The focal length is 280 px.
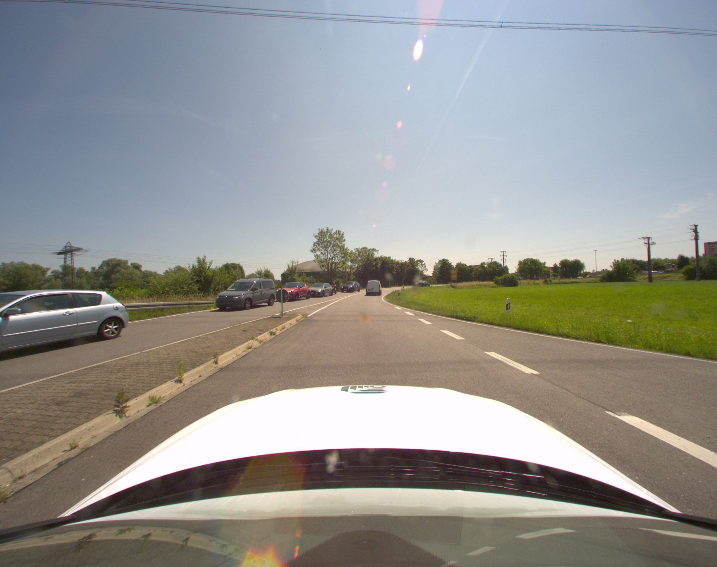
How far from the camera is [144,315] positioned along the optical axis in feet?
40.8

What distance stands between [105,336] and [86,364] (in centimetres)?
291

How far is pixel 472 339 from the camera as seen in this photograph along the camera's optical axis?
7.51m

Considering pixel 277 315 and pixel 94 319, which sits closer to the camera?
pixel 94 319

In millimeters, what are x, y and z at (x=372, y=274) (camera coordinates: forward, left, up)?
(61676, -3150, 2058)

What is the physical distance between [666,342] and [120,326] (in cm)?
1437

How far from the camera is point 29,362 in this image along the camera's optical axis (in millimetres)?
5699

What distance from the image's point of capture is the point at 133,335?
8498 millimetres

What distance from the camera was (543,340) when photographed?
752 cm

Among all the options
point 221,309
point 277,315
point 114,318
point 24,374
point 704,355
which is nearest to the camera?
point 24,374

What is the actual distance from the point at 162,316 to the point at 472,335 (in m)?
13.7

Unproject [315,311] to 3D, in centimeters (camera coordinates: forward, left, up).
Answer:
(1454, 224, -145)

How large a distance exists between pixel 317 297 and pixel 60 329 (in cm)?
2106

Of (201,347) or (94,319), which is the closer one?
(201,347)

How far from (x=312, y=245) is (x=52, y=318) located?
3867 centimetres

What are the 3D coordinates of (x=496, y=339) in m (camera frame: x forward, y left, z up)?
(7.46, -3.74, -1.49)

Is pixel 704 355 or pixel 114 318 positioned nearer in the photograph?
pixel 704 355

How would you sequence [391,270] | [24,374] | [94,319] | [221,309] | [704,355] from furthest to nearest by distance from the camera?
[391,270]
[221,309]
[94,319]
[704,355]
[24,374]

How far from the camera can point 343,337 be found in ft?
25.9

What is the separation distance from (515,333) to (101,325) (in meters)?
12.0

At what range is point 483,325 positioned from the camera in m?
10.1

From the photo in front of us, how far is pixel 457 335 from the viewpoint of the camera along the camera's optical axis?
8.13m

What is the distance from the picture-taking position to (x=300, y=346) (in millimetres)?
6718
